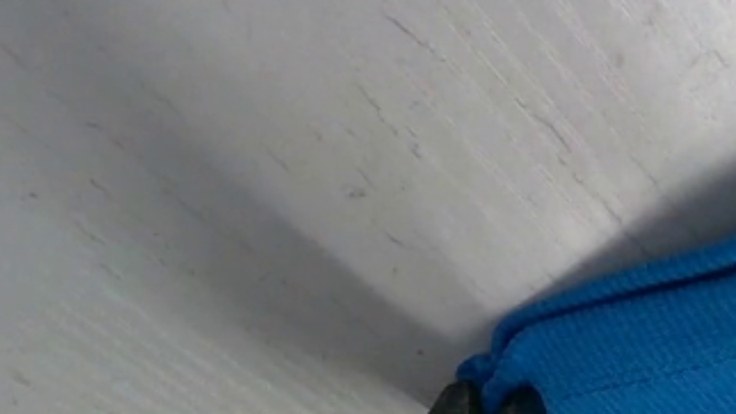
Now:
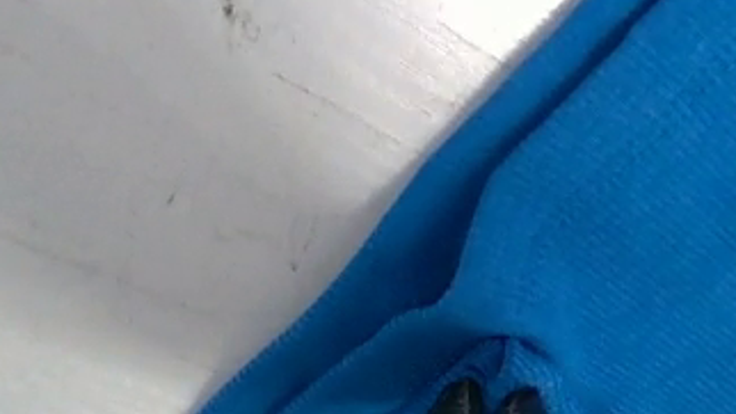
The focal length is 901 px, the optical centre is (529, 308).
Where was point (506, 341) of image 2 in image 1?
moved
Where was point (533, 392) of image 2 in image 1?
on the gripper
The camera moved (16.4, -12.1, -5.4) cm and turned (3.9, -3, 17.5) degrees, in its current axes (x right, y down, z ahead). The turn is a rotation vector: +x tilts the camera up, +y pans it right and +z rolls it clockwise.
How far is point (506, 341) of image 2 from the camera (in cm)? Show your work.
Match in image 1: it moved, so can't triangulate
Estimated depth ≈ 15.0 cm
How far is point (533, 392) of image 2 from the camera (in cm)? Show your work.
Match in image 1: it moves with the camera, so can't triangulate
Estimated depth ≈ 14.1 cm
